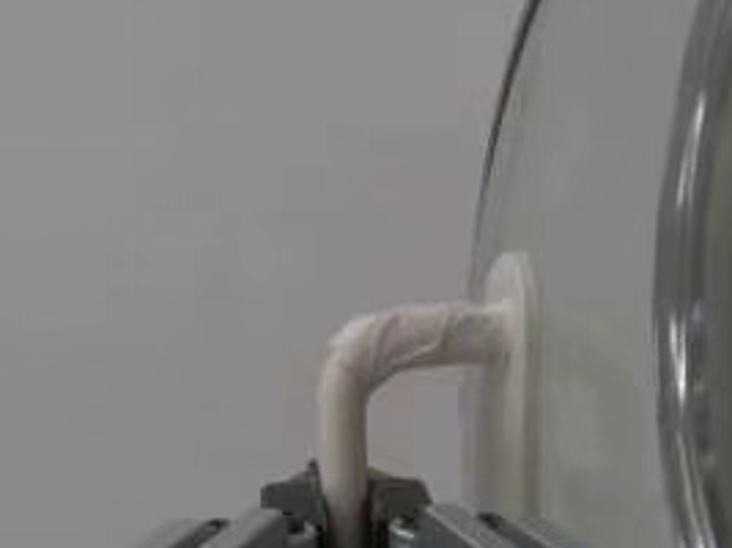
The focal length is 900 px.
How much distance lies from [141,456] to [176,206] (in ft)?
0.461

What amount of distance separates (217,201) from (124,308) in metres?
0.079

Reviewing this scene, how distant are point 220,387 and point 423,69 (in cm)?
21.0

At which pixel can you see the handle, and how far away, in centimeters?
(382, 360), 20.2 centimeters

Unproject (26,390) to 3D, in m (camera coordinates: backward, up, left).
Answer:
(-0.489, -0.065, 0.190)

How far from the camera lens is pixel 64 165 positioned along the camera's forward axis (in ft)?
1.604

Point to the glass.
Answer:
(585,294)

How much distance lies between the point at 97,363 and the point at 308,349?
11.8cm

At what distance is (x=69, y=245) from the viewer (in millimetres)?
491

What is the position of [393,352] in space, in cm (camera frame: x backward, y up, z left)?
(-20.3, -1.7, -0.6)

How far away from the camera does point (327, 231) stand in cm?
50.5

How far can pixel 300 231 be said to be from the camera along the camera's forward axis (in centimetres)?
50.4

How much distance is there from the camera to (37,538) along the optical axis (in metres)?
0.488

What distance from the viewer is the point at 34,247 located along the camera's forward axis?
1.601 feet

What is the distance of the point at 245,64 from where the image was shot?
501 millimetres

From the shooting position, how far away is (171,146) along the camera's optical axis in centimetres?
49.7
